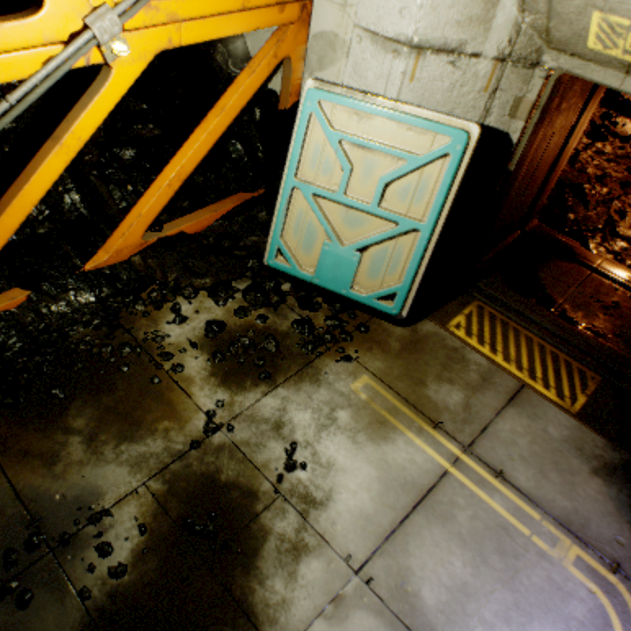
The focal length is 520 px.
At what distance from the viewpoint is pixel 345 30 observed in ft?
17.3

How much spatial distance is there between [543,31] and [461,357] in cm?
294

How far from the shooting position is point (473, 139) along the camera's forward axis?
4563 mm

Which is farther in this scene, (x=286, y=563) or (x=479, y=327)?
(x=479, y=327)

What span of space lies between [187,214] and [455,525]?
13.7 feet

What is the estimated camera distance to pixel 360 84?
4.94m

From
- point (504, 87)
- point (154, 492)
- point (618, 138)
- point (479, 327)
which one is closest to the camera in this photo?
point (154, 492)

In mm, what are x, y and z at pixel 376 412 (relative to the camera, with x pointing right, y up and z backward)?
(517, -855, -4809)

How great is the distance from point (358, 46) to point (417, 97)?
0.72 meters

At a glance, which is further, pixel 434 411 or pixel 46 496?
pixel 434 411

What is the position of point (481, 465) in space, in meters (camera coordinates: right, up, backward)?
(1.35, -1.24, -4.63)

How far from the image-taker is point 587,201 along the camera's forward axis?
7.57 metres

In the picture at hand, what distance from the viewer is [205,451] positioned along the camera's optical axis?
424 centimetres

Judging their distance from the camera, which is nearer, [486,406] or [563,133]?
[486,406]

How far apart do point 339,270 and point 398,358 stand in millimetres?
1051

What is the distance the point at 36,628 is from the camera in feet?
10.5

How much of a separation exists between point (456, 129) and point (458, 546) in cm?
329

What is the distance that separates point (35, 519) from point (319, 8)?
5.38 m

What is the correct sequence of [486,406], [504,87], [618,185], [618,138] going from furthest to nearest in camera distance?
[618,138]
[618,185]
[486,406]
[504,87]

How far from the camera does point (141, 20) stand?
13.1ft

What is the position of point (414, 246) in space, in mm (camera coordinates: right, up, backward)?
(914, 675, -5091)

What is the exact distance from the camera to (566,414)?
17.0ft

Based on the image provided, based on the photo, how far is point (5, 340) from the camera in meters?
4.51
